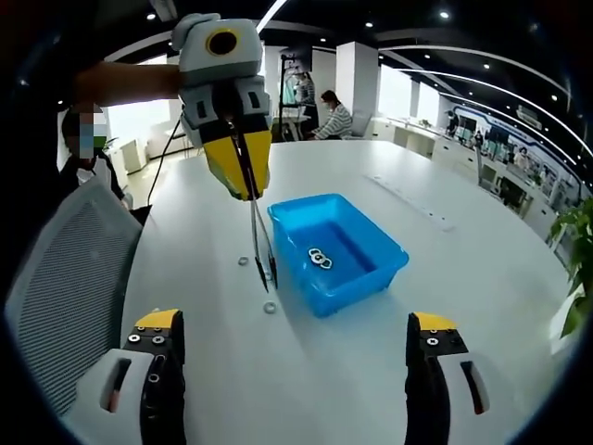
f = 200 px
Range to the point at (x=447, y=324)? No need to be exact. 7 cm.
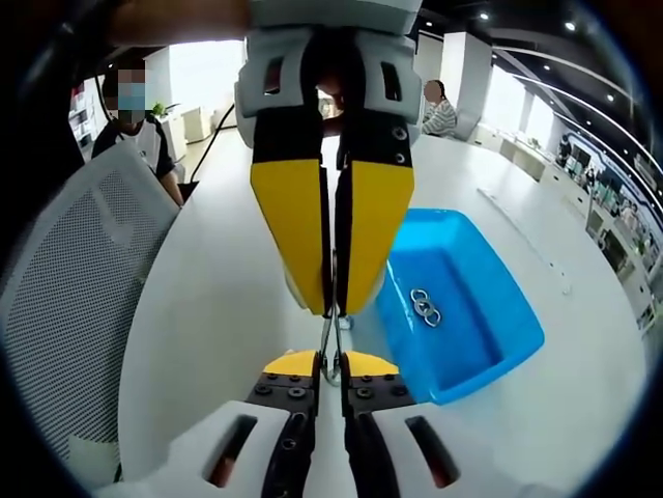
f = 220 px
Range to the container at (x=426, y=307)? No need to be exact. 18 cm.
